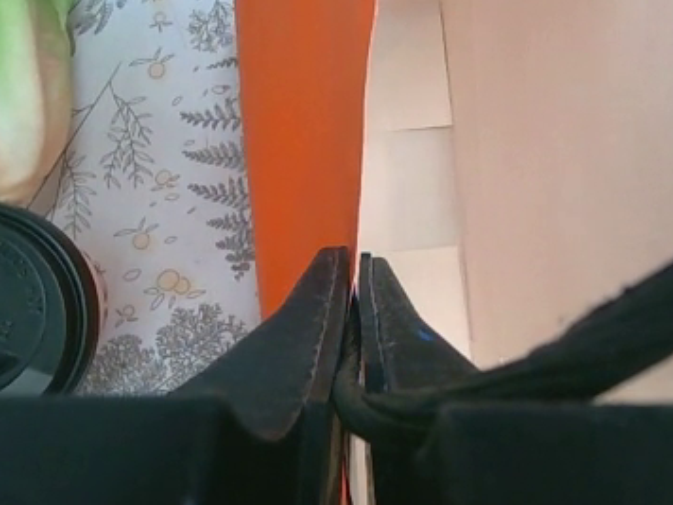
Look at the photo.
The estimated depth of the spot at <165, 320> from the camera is 38.3 centimetres.
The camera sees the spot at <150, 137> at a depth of 38.0 centimetres.
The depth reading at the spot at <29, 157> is 31.2 centimetres.
